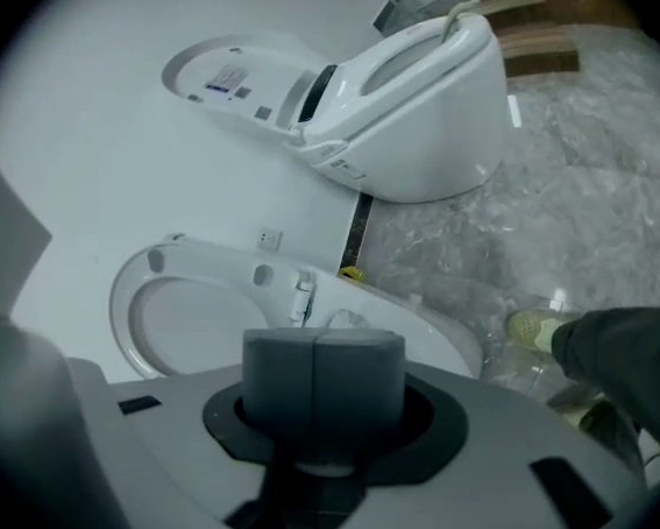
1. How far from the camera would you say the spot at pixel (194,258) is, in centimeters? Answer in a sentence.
From where the picture was taken, the spot at pixel (194,258) is about 26.9 centimeters away.
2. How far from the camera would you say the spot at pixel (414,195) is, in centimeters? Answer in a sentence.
From where the picture was taken, the spot at pixel (414,195) is about 55.9 centimeters away.
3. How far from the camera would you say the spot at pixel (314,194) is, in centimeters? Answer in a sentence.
From where the picture was taken, the spot at pixel (314,194) is about 68.5 centimeters away.
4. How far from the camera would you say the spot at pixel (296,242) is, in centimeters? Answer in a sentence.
From where the picture was taken, the spot at pixel (296,242) is about 68.7 centimeters away.
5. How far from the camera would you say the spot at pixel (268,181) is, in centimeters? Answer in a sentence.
From where the picture was taken, the spot at pixel (268,181) is about 58.4 centimeters away.
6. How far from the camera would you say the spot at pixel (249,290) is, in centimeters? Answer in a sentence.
From where the picture was taken, the spot at pixel (249,290) is about 31.8 centimeters away.
